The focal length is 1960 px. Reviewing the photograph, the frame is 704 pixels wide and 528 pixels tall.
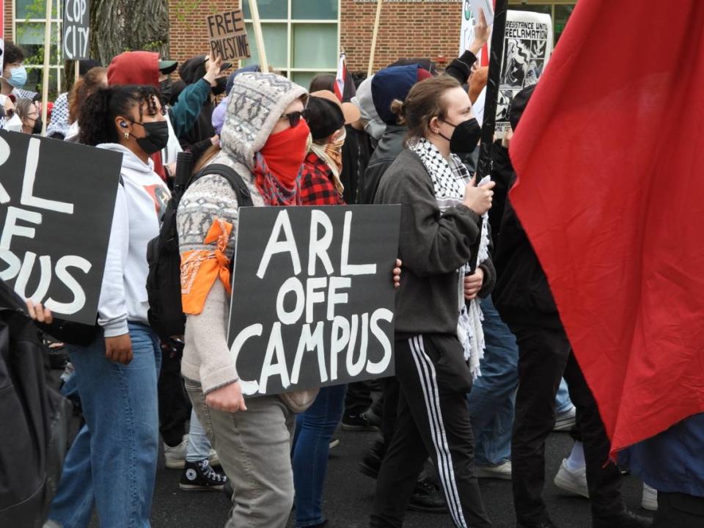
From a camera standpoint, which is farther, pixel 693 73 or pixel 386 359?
pixel 386 359

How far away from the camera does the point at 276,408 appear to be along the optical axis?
6.26 m

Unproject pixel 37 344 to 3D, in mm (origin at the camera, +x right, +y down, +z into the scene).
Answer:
(-763, 195, 4767)

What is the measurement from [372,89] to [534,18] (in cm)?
92

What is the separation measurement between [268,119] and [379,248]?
85cm

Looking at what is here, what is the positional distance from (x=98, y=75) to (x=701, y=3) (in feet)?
21.0

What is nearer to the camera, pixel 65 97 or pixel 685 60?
pixel 685 60

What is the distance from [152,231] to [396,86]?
309 centimetres

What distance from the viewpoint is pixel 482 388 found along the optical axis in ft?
32.0

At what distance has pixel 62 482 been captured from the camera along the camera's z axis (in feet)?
24.9

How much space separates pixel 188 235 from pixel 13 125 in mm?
7886

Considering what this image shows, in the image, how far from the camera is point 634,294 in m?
4.75

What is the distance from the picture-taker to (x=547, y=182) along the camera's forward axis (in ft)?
15.7

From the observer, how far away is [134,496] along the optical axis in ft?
22.4

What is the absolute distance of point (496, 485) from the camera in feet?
32.9

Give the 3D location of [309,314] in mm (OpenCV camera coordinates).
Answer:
(-141, 165, 6462)

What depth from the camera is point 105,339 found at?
661cm

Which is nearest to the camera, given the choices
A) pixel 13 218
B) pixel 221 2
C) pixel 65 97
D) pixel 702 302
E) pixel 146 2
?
pixel 702 302

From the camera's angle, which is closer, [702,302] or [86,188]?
[702,302]

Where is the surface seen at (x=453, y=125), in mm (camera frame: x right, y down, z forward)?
(394, -539, 7623)

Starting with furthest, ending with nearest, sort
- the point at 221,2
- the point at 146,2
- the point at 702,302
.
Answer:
1. the point at 221,2
2. the point at 146,2
3. the point at 702,302

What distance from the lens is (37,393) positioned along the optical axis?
15.3 feet

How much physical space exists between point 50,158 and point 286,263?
0.83 m
